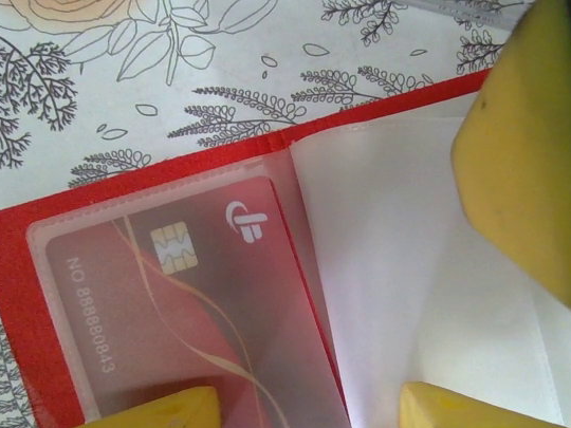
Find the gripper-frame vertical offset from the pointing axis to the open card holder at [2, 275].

2.5 centimeters up

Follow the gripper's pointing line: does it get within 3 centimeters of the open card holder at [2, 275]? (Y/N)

N

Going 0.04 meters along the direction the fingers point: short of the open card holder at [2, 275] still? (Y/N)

N

